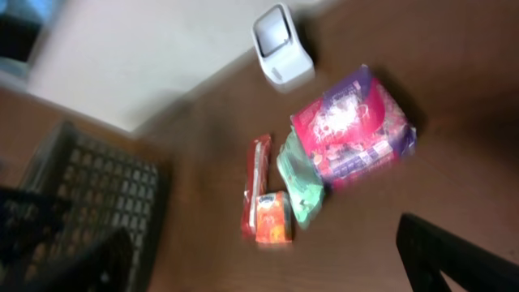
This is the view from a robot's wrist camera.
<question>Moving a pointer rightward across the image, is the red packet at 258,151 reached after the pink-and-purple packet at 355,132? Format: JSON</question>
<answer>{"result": "no"}</answer>
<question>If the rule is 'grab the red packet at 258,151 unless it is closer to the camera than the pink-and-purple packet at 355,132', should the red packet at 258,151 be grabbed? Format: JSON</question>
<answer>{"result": "yes"}</answer>
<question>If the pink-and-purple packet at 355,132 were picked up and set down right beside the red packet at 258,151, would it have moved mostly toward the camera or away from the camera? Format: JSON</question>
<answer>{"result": "away from the camera"}</answer>
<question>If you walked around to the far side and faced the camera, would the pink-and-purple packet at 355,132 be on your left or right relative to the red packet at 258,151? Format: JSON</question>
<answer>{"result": "left"}</answer>
